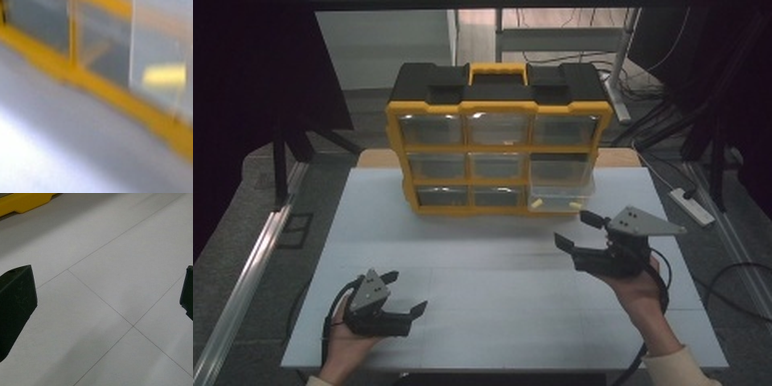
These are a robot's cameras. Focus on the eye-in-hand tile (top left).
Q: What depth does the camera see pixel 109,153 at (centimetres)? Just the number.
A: 34.8
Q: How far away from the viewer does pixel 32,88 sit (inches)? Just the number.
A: 16.1
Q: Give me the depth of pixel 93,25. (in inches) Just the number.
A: 13.3
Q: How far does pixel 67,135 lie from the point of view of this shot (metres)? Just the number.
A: 0.361
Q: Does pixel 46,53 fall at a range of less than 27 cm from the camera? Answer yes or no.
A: no
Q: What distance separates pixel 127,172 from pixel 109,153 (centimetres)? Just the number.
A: 2.5
